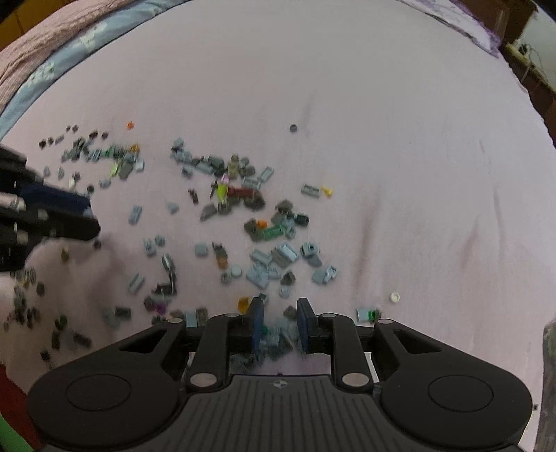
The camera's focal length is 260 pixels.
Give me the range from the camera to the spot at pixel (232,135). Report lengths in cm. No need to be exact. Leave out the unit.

25

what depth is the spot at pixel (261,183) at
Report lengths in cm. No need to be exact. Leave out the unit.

23

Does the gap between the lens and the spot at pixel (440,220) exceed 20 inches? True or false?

False.

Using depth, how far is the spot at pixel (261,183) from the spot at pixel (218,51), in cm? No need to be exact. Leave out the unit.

30

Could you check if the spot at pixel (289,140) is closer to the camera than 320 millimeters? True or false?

True.

